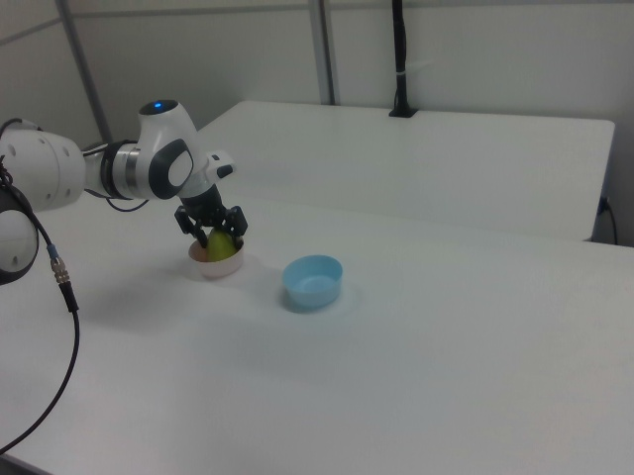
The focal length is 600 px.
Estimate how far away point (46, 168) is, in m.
0.77
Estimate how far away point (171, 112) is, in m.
1.04
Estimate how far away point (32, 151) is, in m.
0.76
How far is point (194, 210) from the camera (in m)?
1.17
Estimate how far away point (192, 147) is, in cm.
109.0
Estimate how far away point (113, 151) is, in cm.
103.5
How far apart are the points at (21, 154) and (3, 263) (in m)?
0.16
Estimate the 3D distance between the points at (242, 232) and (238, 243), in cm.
4.7
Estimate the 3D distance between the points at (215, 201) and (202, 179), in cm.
6.7
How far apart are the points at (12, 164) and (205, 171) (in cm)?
43.2
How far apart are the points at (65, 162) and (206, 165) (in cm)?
35.9
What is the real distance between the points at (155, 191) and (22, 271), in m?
0.36
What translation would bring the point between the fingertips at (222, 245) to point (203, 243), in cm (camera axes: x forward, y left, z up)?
0.0, 4.0, 0.4
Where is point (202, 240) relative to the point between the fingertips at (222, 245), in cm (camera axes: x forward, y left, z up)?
-0.4, 4.2, 1.1
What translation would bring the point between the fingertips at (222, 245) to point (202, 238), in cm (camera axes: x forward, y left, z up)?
-0.4, 4.2, 1.5
